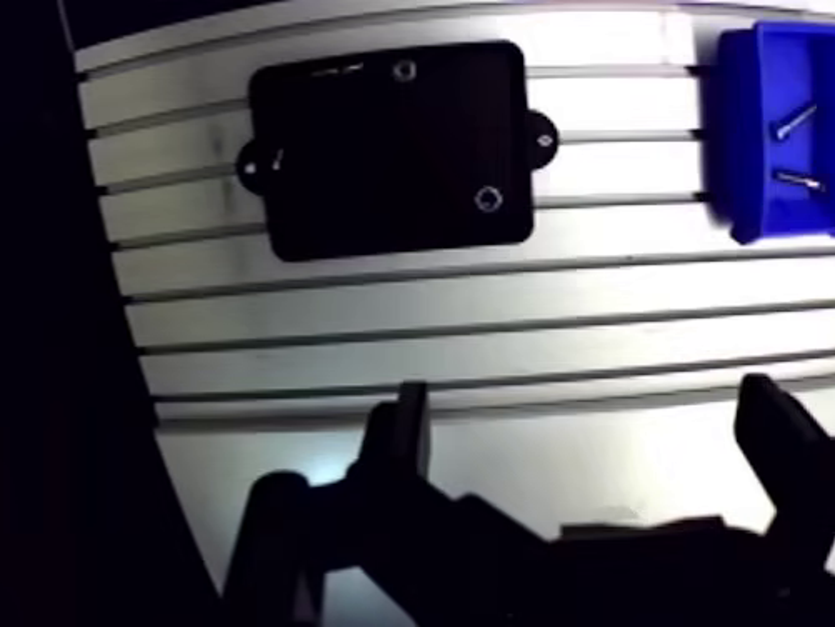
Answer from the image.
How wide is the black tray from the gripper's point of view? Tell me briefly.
Maybe 152 mm.

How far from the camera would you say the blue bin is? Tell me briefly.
422 mm from the camera.

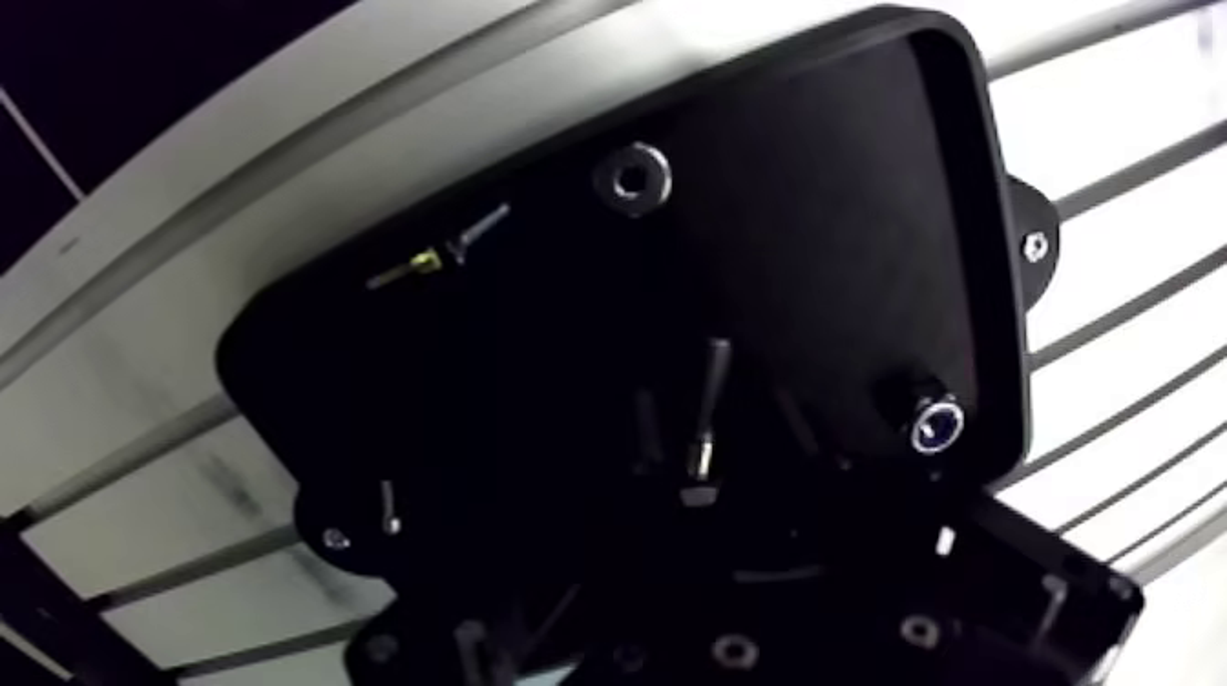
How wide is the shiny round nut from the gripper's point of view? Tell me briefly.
Maybe 17 mm.

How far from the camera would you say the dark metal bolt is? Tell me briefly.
180 mm from the camera.

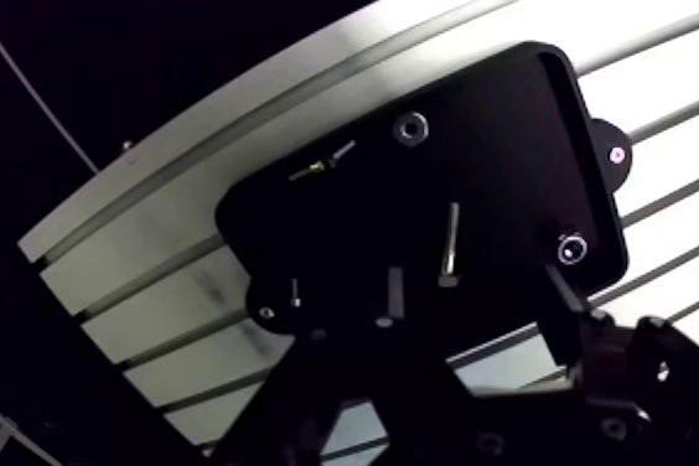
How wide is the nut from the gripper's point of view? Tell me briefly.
Maybe 18 mm.

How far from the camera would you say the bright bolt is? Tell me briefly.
254 mm from the camera.

